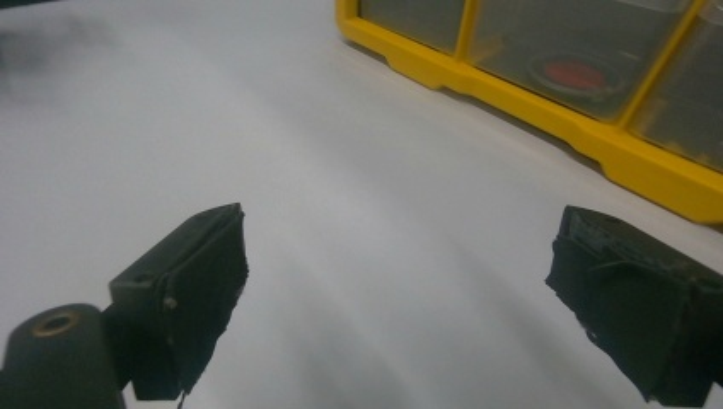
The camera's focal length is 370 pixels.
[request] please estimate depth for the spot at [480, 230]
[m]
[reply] 0.199 m from the camera.
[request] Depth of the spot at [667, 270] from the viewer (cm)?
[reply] That's 6.4 cm.
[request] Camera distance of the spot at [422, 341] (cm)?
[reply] Somewhere near 15.7 cm.
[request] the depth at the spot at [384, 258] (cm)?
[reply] Somewhere near 18.7 cm.
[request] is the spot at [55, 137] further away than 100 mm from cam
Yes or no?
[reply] yes
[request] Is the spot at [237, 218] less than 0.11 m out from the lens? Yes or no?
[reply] yes
